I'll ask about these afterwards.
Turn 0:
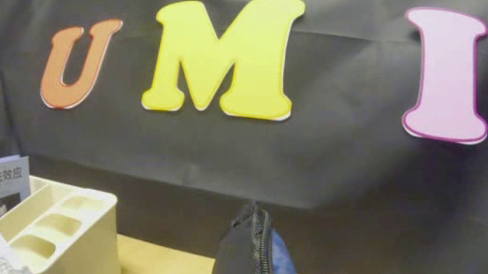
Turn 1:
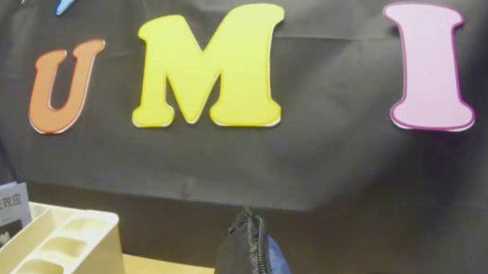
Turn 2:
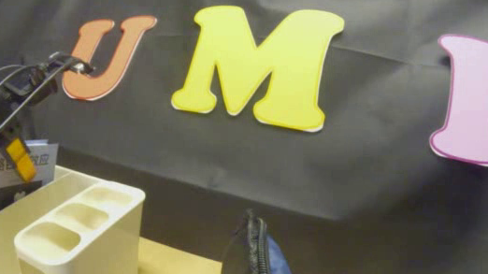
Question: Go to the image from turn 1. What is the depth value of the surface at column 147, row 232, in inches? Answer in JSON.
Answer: {"result_in": 26.2}

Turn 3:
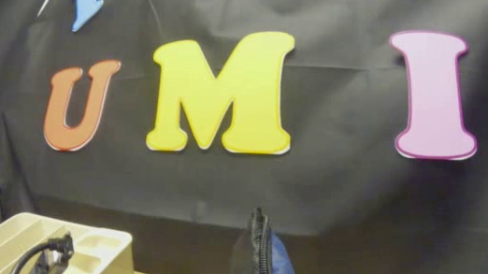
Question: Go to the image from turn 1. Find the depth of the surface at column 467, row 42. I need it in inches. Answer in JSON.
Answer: {"result_in": 17.9}

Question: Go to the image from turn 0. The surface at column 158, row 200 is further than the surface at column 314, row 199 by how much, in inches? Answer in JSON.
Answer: {"result_in": 4.5}

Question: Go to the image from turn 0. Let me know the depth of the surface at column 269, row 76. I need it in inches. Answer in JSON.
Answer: {"result_in": 23.4}

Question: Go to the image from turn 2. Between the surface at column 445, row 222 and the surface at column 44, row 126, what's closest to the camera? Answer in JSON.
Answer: {"result": "surface at column 445, row 222"}

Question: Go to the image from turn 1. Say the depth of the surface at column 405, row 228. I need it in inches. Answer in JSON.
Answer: {"result_in": 20.3}

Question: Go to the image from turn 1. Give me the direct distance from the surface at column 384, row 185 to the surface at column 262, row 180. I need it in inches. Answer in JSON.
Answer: {"result_in": 9.1}

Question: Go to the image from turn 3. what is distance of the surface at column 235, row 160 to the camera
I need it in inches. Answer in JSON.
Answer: {"result_in": 25.3}

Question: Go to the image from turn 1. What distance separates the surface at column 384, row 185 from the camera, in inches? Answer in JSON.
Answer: {"result_in": 20.4}

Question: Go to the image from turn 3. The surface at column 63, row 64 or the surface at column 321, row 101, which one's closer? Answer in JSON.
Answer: {"result": "surface at column 321, row 101"}

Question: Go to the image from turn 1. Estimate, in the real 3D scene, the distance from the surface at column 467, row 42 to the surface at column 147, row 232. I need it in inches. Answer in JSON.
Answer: {"result_in": 32.7}

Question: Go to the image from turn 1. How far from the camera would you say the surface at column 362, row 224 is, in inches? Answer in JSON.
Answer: {"result_in": 21.2}

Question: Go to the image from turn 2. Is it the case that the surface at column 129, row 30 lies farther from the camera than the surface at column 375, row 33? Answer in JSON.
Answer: {"result": true}

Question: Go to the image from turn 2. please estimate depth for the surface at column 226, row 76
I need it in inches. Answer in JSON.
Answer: {"result_in": 26.3}

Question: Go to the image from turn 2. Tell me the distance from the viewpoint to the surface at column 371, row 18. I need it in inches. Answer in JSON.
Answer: {"result_in": 23.0}

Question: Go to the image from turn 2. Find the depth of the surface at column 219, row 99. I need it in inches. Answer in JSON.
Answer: {"result_in": 26.3}

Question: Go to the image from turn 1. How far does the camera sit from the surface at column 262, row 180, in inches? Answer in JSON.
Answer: {"result_in": 23.1}

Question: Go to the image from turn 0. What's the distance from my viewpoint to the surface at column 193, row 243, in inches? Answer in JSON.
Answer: {"result_in": 25.5}

